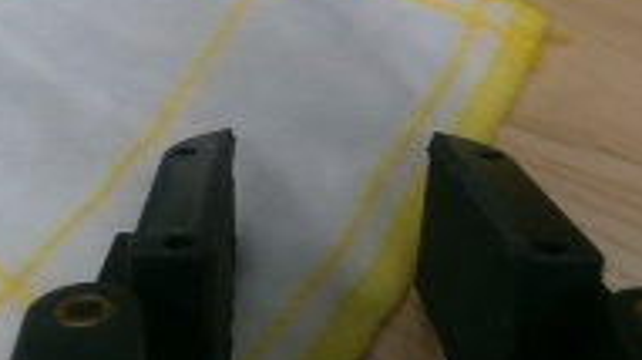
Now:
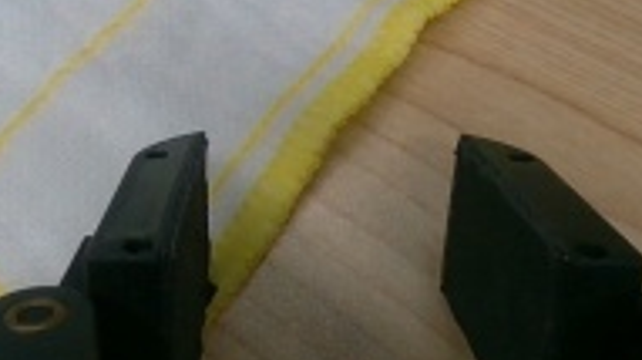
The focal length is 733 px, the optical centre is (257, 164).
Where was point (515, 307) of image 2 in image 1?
on the gripper
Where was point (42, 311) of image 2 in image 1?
on the gripper
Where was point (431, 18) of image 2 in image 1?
out of view
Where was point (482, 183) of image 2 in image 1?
on the gripper
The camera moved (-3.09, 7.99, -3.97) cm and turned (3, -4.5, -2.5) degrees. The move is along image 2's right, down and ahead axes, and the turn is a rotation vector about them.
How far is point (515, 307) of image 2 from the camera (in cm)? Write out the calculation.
Match in image 1: it moves with the camera, so can't triangulate
Depth by eye ≈ 7.5 cm
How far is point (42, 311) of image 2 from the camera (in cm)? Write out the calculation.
Match in image 1: it moves with the camera, so can't triangulate
Depth by eye ≈ 6.9 cm
